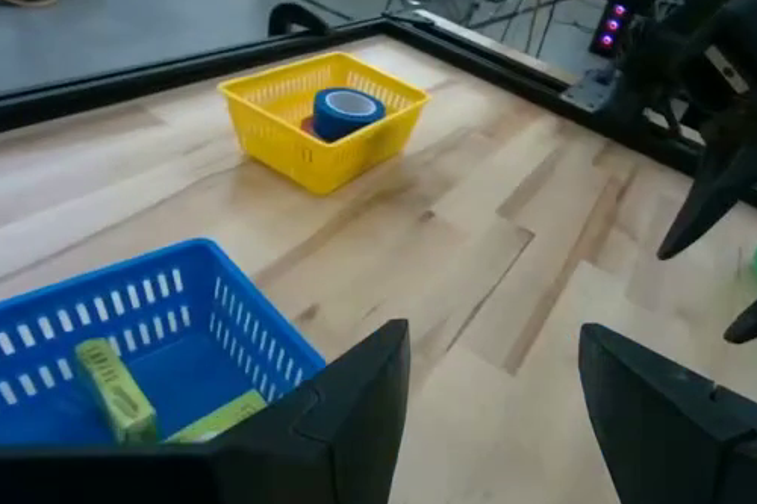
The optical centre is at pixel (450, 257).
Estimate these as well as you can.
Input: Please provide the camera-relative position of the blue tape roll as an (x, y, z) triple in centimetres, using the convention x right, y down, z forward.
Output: (-9.6, -13.0, 43.0)
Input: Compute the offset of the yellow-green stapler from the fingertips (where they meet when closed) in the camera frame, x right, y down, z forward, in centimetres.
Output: (-16.4, 4.1, 11.2)
